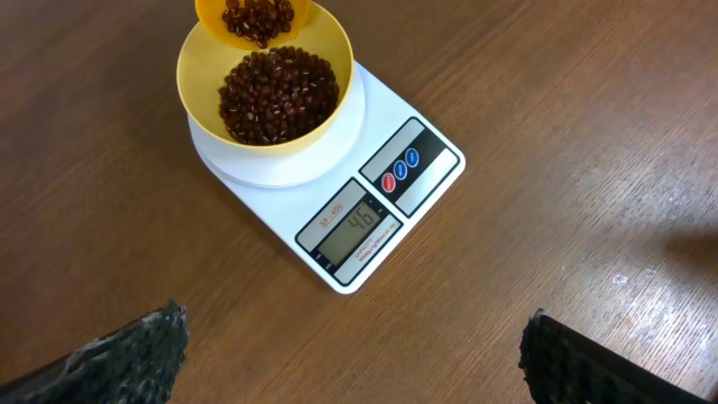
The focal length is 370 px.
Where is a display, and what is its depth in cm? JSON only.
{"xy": [360, 222], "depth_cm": 28.7}
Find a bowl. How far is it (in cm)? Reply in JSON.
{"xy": [210, 57], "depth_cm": 27.0}
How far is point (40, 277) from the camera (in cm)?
29.5
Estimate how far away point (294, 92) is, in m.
0.28
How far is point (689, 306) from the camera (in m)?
0.29
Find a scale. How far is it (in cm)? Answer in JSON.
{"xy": [342, 195], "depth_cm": 28.8}
